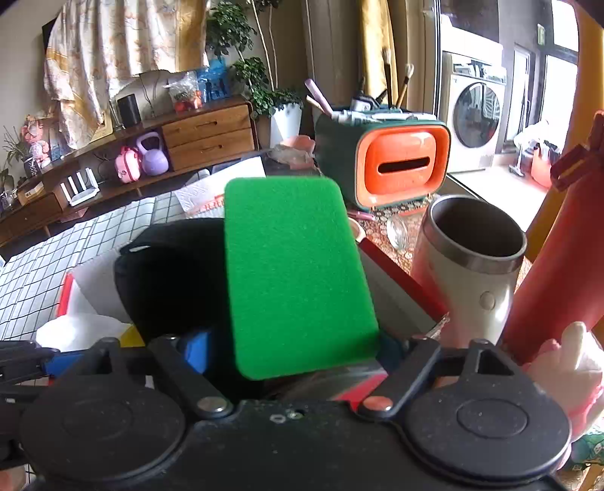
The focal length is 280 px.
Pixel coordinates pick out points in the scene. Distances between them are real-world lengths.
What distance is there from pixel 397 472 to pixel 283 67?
5.765ft

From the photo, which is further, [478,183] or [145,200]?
[478,183]

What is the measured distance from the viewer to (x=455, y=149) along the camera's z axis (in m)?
1.437

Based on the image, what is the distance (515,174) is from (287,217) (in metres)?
2.341

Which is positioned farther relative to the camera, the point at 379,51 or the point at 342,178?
the point at 379,51

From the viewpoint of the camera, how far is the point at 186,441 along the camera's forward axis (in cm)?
4.4

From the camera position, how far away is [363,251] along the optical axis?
20.7 cm

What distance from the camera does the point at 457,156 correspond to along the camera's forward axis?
1473 millimetres

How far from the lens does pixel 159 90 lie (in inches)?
54.29

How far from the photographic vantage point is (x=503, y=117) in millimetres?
1427

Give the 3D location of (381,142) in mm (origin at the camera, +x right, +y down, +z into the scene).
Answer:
(108, -147, 330)

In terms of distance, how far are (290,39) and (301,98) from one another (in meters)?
0.387

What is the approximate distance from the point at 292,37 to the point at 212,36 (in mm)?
455

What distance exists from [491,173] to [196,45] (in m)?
2.092

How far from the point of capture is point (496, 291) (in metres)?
0.145

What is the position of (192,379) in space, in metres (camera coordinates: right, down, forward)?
(-0.028, 0.032, 0.066)

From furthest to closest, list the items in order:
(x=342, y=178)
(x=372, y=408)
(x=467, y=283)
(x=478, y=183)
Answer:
(x=478, y=183), (x=342, y=178), (x=467, y=283), (x=372, y=408)

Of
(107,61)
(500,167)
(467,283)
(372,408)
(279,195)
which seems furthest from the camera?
(500,167)

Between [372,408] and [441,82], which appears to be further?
[441,82]

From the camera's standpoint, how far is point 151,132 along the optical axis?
50.96 inches

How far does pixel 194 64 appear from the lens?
4.054 ft

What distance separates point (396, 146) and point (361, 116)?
0.203 ft

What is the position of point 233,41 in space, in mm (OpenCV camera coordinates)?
(-341, -1170, 1166)
